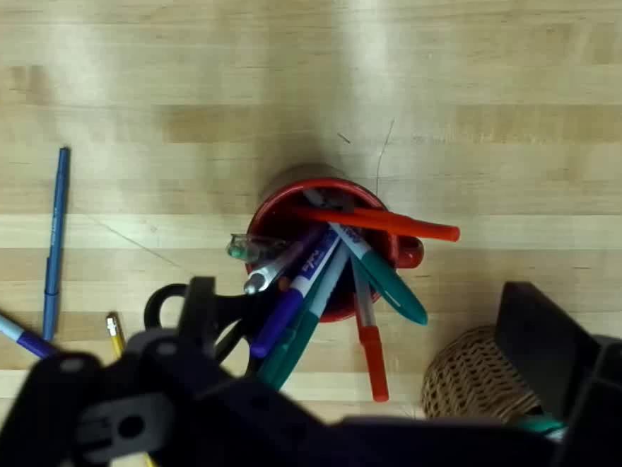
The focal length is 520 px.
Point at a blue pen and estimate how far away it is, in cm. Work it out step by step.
Location: (54, 261)
Edge pixels: (48, 340), (62, 148)
Size in the image = √((62 − 48)² + (340 − 148)²) = 193 px
Physical size ≈ 15.0 cm
Depth = focal length × physical size ÷ size in the image = 520 × 15.0 ÷ 193 = 40.4 cm
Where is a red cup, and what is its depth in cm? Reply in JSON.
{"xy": [400, 249], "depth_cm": 31.1}
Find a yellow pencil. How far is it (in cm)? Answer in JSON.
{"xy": [114, 328], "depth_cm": 40.6}
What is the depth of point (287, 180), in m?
0.368
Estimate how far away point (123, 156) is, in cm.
37.1
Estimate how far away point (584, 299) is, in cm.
40.0
